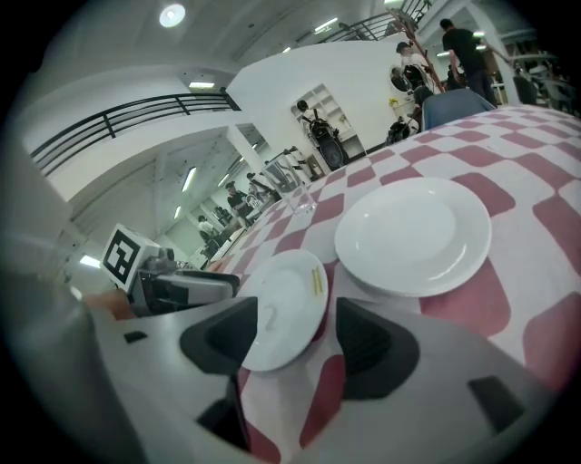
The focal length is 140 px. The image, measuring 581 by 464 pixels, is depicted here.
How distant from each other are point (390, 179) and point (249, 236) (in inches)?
16.24

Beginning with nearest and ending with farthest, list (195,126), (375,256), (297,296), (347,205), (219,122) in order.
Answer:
(375,256) < (297,296) < (347,205) < (195,126) < (219,122)

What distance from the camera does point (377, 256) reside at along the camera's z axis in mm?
114

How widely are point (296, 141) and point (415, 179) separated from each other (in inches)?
142.94

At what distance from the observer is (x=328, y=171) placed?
9.592 feet

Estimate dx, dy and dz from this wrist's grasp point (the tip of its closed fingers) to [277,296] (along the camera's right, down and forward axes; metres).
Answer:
(-0.017, 0.027, 0.049)

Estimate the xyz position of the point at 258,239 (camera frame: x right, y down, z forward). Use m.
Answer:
(-0.105, 0.024, 0.364)

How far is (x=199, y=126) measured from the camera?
181.8cm

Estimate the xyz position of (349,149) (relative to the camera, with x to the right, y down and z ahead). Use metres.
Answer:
(1.272, -1.953, 2.900)

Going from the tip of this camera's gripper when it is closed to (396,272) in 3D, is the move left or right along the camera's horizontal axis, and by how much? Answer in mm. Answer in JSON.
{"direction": "right", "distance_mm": 83}

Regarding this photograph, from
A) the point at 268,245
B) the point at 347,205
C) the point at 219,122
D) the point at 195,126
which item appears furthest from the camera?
the point at 219,122

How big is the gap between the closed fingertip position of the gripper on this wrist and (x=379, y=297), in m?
0.073

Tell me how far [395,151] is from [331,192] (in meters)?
0.201

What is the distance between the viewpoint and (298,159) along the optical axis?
290.8 centimetres

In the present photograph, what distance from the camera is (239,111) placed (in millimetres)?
2722

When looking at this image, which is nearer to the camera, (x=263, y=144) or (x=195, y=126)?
(x=195, y=126)

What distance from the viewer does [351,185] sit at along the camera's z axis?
27.1 cm

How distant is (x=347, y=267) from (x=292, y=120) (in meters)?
3.719

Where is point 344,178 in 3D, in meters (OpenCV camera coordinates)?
(0.120, -0.132, 0.325)

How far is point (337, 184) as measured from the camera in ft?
1.069

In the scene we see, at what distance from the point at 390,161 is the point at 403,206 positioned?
0.603ft

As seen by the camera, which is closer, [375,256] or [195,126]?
[375,256]

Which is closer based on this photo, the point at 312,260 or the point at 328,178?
the point at 312,260

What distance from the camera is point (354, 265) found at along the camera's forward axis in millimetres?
116

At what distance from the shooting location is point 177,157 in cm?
223.5

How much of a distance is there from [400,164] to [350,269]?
0.807 feet

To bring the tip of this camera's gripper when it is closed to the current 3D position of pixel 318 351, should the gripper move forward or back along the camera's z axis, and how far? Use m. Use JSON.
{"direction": "back", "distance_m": 0.018}
